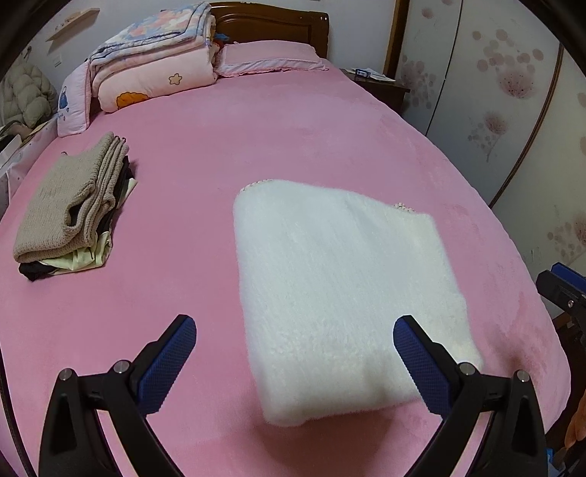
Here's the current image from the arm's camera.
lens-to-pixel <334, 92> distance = 843 mm.
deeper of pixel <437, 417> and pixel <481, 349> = Pixel <481, 349>.
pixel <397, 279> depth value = 250 mm.
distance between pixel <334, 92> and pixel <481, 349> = 992 mm.
